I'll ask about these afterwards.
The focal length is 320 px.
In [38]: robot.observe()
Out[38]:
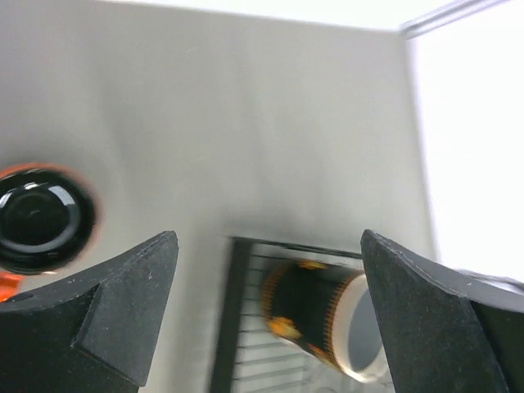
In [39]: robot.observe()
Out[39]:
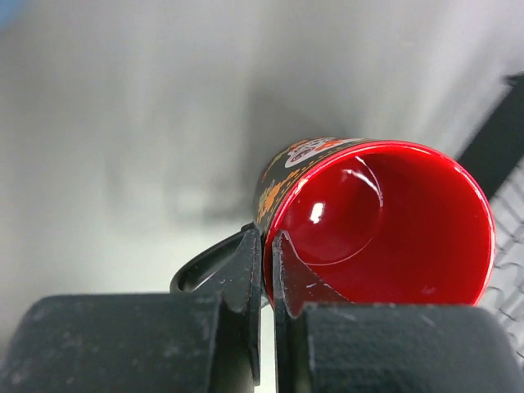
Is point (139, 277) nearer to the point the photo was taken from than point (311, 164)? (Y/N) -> N
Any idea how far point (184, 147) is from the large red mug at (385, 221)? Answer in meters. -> 0.144
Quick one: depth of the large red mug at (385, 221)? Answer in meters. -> 0.215
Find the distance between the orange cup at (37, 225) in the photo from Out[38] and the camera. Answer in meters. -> 0.240
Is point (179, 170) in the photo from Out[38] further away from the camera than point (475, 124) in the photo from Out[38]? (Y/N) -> N
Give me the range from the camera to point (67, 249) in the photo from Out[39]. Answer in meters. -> 0.213
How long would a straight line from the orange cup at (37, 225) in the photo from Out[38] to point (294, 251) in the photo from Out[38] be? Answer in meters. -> 0.274
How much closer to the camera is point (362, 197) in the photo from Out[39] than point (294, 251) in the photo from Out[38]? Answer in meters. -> 0.186
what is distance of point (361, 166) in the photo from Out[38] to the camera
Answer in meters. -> 0.537
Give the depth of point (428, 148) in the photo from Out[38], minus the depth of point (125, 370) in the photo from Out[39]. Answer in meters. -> 0.681
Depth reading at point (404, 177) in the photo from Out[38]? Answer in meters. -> 0.629
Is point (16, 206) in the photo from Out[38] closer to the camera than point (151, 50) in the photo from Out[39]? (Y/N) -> N
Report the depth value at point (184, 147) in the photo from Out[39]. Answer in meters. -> 0.213
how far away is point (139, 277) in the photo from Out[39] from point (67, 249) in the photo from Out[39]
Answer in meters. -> 0.053
